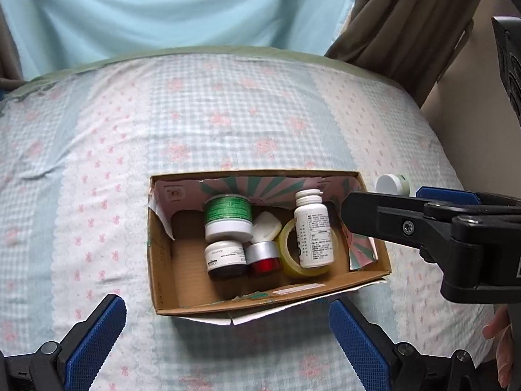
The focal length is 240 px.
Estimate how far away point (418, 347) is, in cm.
33.0
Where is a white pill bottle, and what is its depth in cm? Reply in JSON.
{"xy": [312, 214], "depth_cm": 31.2}
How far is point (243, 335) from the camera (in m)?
0.327
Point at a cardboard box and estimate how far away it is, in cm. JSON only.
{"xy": [183, 290], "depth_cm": 34.0}
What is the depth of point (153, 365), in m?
0.298
